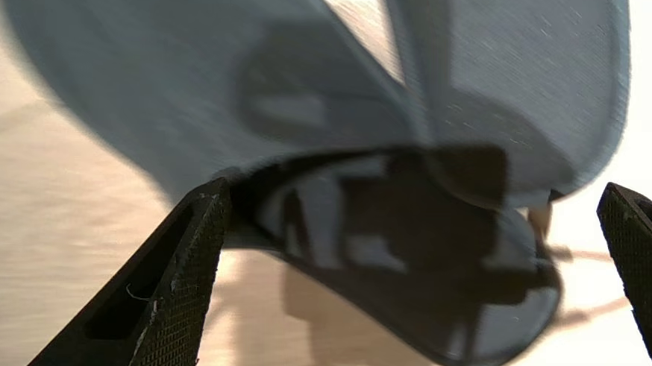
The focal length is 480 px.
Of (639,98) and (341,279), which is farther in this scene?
(341,279)

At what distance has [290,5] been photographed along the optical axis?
0.190 m

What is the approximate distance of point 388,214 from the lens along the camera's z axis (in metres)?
0.206

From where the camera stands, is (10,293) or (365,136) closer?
(365,136)

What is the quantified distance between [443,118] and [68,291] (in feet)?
0.668

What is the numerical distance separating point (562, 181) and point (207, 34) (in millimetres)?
153

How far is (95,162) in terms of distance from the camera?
0.231 metres

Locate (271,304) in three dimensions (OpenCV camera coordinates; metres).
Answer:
(-0.025, 0.058, 0.233)

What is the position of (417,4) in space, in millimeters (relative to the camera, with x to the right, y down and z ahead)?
(33, -65, 176)

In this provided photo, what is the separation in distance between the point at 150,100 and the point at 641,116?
198 mm

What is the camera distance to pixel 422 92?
18.5 centimetres

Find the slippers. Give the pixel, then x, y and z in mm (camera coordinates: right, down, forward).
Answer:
(365, 164), at (17, -8, 202)

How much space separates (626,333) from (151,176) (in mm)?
225

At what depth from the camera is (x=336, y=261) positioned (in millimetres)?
218

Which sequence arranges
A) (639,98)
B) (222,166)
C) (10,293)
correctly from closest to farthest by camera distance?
(639,98)
(222,166)
(10,293)

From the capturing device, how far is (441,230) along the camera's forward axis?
204 millimetres

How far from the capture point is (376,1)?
18.5 centimetres

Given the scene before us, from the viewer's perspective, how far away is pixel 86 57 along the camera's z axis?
0.216 m
